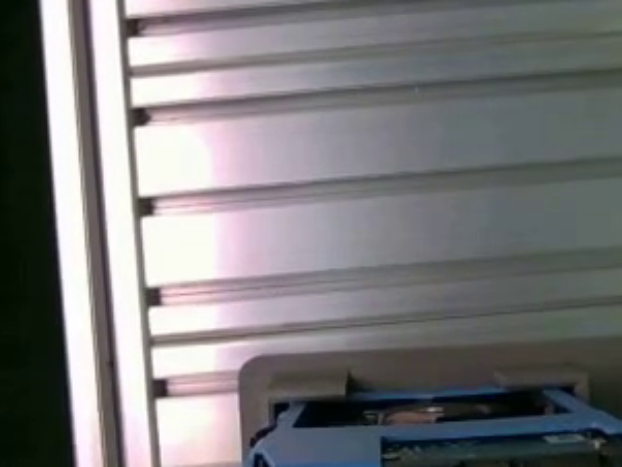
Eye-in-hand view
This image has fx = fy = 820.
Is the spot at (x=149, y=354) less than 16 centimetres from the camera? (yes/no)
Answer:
No
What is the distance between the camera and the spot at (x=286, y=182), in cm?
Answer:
The spot at (x=286, y=182) sits about 36.2 centimetres away.
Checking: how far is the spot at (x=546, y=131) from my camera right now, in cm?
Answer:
Close to 35.3 centimetres.
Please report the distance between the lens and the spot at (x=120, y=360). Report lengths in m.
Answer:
Close to 0.363 metres.
